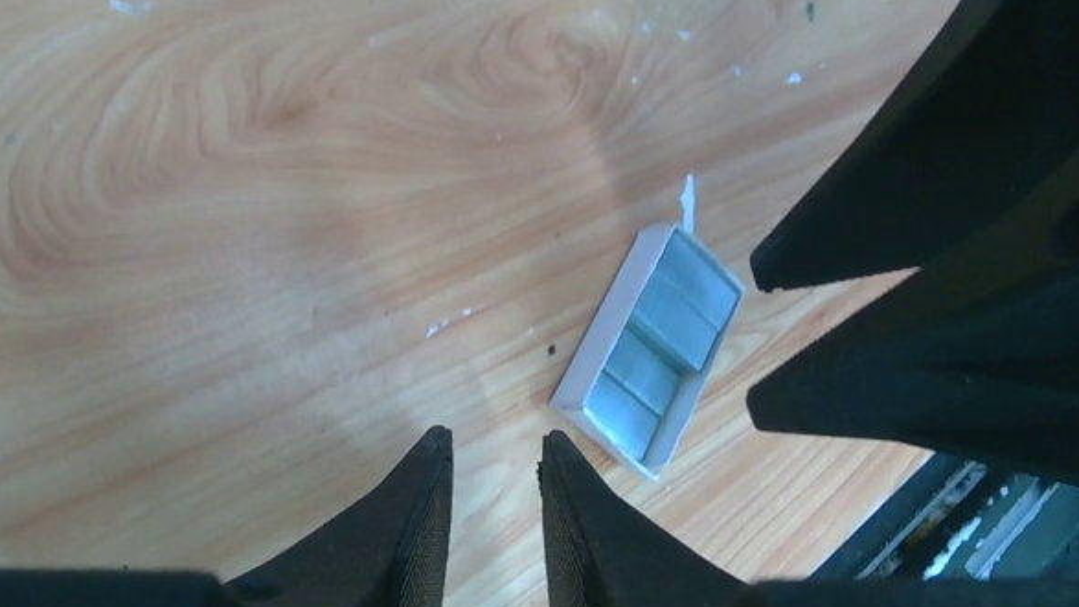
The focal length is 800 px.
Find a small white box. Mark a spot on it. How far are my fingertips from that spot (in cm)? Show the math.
Where the fingertips would meet: pixel (493, 445), depth ≈ 14.9 cm
Small white box: pixel (631, 383), depth ≈ 19.4 cm
Ahead = object depth − fingertip depth = 19.4 − 14.9 = 4.5 cm
Right of the fingertips ≈ 3.3 cm
Down from the fingertips ≈ -1.0 cm
Distance = √(ahead² + right² + down²) = √(4.5² + 3.3² + (-1.0)²) = 5.7 cm
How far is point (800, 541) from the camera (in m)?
0.24
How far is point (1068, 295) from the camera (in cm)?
11.8
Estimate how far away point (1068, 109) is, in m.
0.14
